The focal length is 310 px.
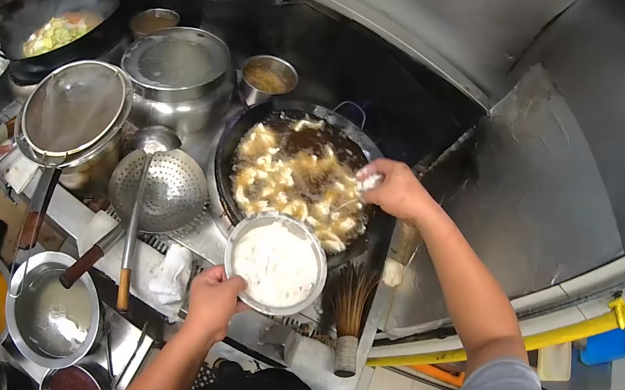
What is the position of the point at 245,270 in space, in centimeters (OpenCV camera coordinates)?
(-10.1, 11.2, 44.2)

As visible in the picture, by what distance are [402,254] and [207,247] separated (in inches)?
20.45

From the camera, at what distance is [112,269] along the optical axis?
1.740ft

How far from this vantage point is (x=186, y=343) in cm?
31.5

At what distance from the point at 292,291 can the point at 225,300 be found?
123mm

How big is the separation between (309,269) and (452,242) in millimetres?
231

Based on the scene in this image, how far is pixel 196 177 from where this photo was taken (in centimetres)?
71.2

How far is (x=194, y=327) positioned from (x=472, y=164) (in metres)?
0.737

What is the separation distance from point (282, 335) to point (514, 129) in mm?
693

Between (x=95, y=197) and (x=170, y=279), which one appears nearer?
(x=170, y=279)

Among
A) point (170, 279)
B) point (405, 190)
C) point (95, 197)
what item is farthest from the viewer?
point (95, 197)

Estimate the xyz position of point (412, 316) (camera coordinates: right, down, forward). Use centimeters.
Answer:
(22.9, 27.2, 62.9)

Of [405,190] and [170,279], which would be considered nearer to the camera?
[405,190]

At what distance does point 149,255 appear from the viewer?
0.564 m

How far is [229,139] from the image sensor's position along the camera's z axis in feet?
2.199

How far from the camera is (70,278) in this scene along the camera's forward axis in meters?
0.390

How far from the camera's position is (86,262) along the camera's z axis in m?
0.425

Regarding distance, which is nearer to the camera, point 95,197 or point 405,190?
point 405,190

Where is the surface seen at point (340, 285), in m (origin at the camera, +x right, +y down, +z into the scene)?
(0.067, 0.214, 0.702)

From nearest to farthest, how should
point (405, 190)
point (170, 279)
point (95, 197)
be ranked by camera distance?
1. point (405, 190)
2. point (170, 279)
3. point (95, 197)

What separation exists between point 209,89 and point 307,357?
0.723 m

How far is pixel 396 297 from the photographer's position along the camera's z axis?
0.734 m

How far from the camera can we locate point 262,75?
902 millimetres
